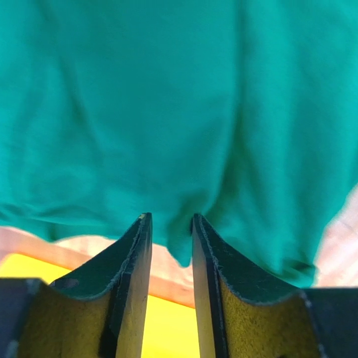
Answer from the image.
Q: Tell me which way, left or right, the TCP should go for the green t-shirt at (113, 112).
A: left
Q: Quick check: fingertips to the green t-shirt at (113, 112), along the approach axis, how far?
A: around 42 millimetres
